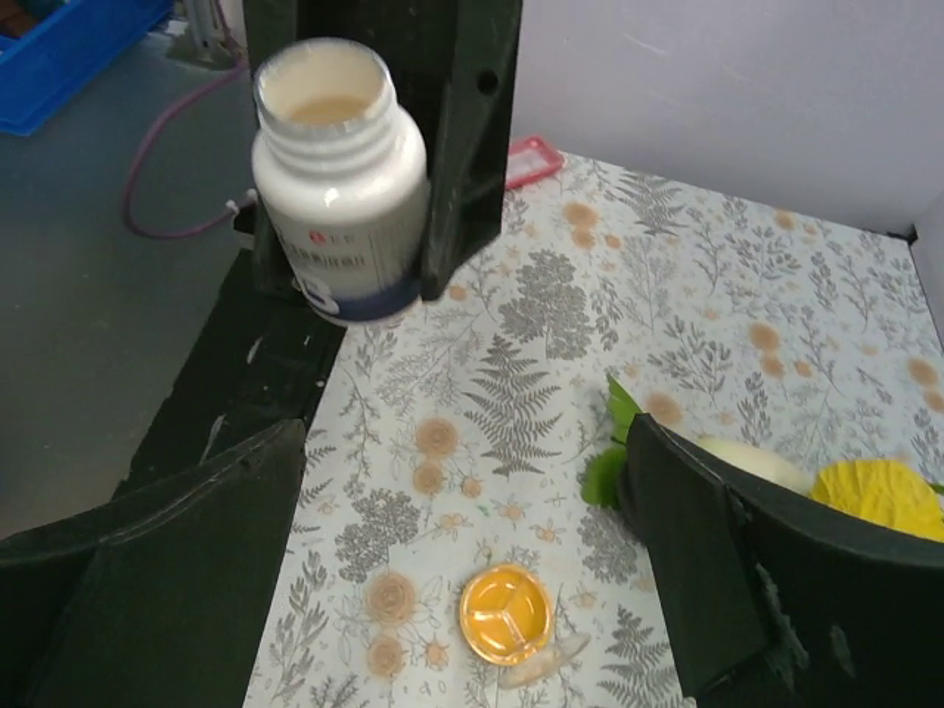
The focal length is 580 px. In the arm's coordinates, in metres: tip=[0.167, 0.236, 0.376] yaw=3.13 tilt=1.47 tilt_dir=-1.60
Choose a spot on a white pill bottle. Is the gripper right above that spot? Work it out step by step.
White pill bottle: pixel (339, 154)
Going straight down, the gripper lands at: (388, 643)
Offset right in the image ≈ -0.039 m
Offset up in the image ≈ 0.058 m
Image right, in the arm's axes = (cos(yaw), sin(yaw)) = (cos(3.13), sin(3.13)) = (-1.000, 0.012)
Image up, in the arm's axes = (-sin(yaw), cos(yaw)) = (-0.012, -1.000)
Move = offset right × image right + offset up × image up = -0.039 × (-1.000, 0.012) + 0.058 × (-0.012, -1.000) = (0.038, -0.058) m
New position = tip + move = (0.167, 0.236) + (0.038, -0.058) = (0.205, 0.178) m
Length of the move = √(0.038² + (-0.058)²) = 0.069 m
Lined up (within 0.02 m)? 0.069 ≥ 0.02, so no
